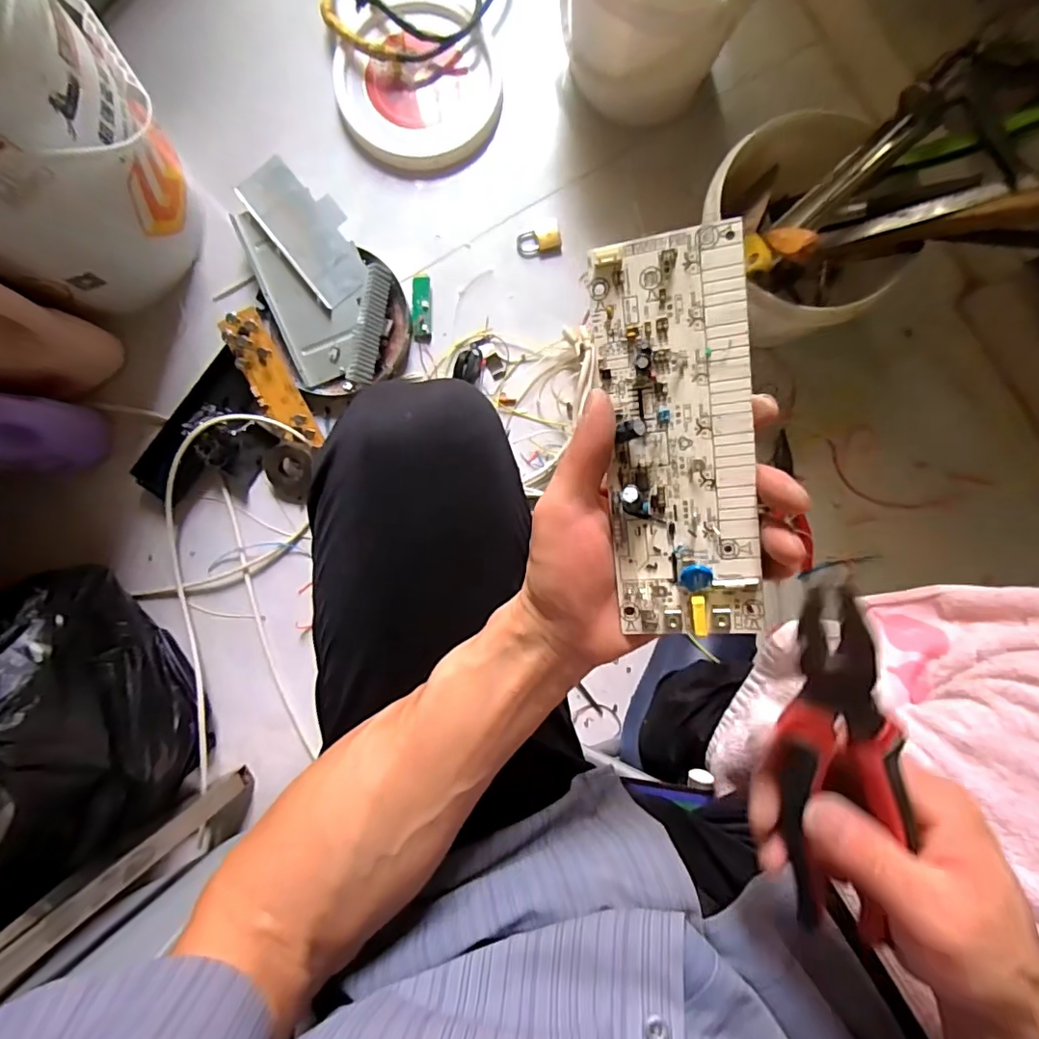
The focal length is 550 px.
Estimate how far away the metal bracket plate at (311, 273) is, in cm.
74.1
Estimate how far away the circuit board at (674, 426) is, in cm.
26.3
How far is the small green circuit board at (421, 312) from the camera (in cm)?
75.7
